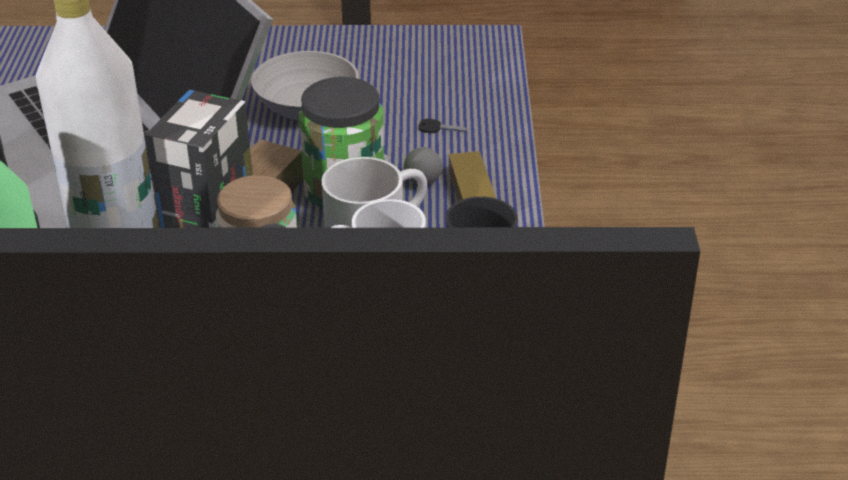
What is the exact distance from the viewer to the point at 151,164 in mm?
1297

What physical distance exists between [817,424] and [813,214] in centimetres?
63.3

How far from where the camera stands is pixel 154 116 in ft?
5.113

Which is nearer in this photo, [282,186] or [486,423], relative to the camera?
[486,423]

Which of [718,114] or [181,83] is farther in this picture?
[718,114]

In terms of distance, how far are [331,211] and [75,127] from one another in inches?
10.69

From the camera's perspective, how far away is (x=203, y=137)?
1272 millimetres

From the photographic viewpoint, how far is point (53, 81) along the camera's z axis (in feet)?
3.899

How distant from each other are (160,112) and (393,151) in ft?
0.915

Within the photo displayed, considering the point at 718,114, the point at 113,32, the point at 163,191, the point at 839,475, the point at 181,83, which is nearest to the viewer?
the point at 163,191

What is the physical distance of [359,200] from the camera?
4.630ft

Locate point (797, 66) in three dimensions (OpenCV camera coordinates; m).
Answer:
(0.935, -0.435, 3.299)

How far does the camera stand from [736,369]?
2436 mm

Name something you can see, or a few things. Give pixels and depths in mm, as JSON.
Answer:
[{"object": "ball", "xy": [424, 163], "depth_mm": 1445}, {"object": "jar", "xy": [338, 128], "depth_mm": 1366}]

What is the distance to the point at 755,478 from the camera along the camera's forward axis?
222.7 cm

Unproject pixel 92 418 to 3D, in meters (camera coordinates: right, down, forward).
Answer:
(-0.182, 0.098, 0.724)

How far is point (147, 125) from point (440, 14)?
205.6cm

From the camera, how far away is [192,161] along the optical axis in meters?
1.274
